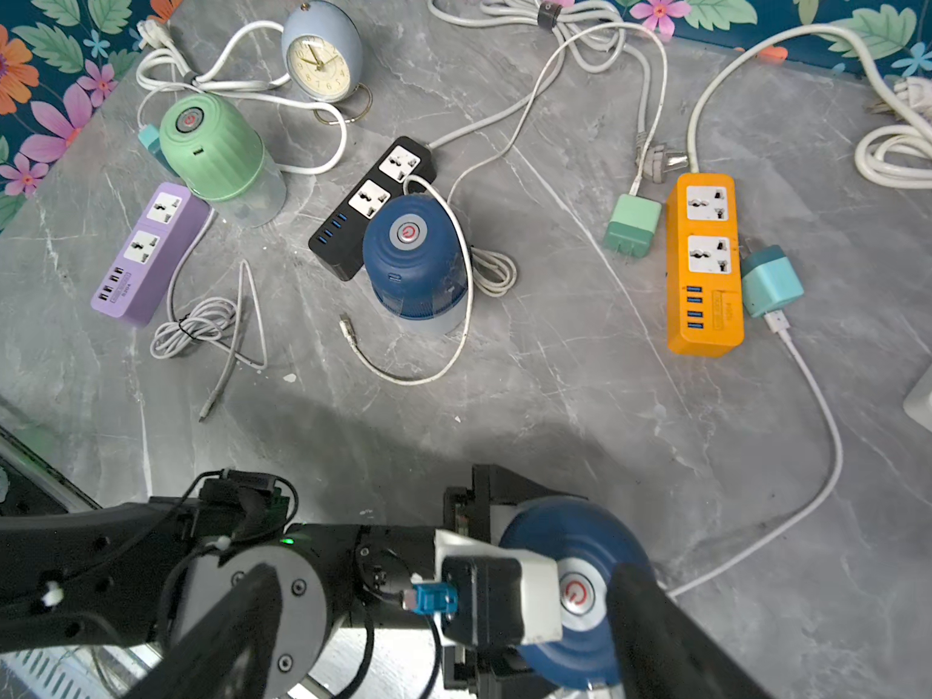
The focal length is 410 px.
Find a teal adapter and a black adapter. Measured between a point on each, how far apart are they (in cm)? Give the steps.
Teal adapter: pixel (770, 281), depth ≈ 33.7 cm
Black adapter: pixel (338, 240), depth ≈ 42.2 cm
Offset in the image plane ≈ 38.1 cm
Depth offset = 42.2 - 33.7 = 8.5 cm
Total distance = sqrt(offset in the image plane^2 + depth offset^2) = sqrt(38.1^2 + 8.5^2) = 39.0 cm
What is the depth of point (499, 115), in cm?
47.0
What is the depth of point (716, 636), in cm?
30.2
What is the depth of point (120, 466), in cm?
42.0
